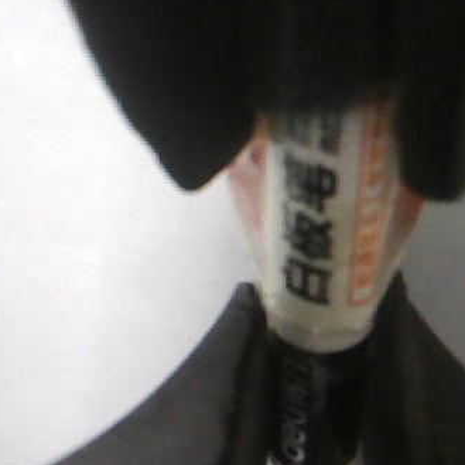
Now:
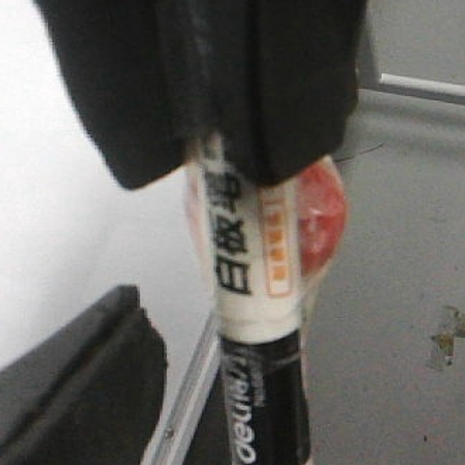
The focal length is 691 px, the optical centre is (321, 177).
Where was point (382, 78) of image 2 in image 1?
out of view
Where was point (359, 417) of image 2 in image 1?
[428, 269]
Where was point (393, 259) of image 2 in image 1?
hidden
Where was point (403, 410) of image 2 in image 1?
out of view
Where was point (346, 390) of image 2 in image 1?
[409, 248]
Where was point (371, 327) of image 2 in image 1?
hidden
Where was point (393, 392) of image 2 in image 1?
[454, 238]
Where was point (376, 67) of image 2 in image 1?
out of view
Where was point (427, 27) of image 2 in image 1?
out of view
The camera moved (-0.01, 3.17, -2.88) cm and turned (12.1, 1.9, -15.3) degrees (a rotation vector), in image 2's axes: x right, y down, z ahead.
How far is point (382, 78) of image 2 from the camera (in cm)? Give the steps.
In image 1: out of view, so can't triangulate
Estimated depth ≈ 115.4 cm
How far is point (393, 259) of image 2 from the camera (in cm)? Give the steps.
In image 1: hidden, so can't triangulate
Estimated depth ≈ 109.3 cm
